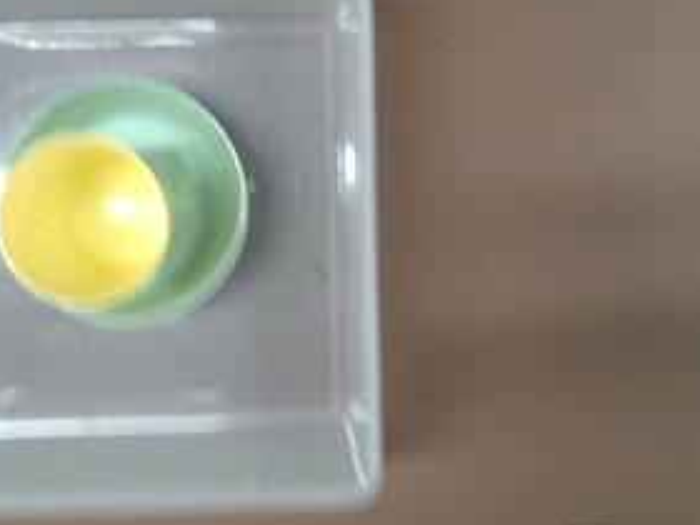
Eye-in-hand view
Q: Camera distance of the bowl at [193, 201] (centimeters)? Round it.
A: 45 centimeters from the camera.
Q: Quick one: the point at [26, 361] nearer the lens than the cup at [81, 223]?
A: No.
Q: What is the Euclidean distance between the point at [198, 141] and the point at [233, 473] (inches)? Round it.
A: I get 6 inches.
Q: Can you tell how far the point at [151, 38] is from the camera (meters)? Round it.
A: It's roughly 0.51 meters from the lens.
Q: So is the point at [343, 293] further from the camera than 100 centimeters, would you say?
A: No.
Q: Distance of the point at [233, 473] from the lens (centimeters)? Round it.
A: Approximately 46 centimeters.
